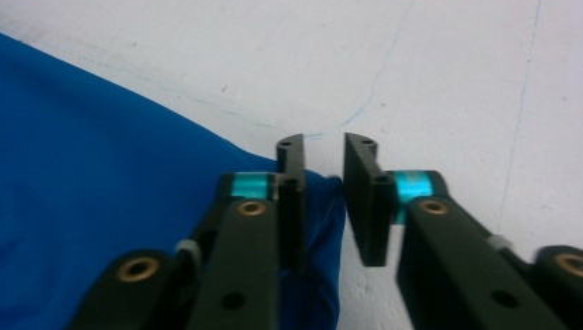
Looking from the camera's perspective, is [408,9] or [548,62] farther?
[408,9]

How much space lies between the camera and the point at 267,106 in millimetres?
164

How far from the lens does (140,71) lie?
184mm

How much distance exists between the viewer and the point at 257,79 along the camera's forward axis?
17.3cm

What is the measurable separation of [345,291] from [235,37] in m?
0.16

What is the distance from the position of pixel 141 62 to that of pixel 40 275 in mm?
125

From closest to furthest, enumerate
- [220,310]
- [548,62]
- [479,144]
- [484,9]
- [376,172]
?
1. [220,310]
2. [376,172]
3. [479,144]
4. [548,62]
5. [484,9]

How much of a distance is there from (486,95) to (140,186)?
0.17 metres

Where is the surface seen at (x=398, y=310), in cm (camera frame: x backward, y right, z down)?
(-11.4, 4.0, 5.5)

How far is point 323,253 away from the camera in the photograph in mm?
104

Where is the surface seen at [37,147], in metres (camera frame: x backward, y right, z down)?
(-0.156, -0.130, -0.009)

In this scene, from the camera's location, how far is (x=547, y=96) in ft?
0.50

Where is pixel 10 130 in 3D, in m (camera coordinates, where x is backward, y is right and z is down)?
(-0.163, -0.150, -0.018)

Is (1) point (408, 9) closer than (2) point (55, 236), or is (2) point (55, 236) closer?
(2) point (55, 236)

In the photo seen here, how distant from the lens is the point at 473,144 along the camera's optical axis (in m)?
0.14

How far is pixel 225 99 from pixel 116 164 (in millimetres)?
63

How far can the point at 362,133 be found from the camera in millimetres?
151

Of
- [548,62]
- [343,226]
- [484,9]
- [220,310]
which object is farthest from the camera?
[484,9]

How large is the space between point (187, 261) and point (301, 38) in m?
0.16

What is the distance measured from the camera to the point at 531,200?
129 millimetres

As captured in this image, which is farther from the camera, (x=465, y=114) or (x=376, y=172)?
(x=465, y=114)

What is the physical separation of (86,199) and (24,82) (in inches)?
3.85

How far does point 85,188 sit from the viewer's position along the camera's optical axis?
0.454ft
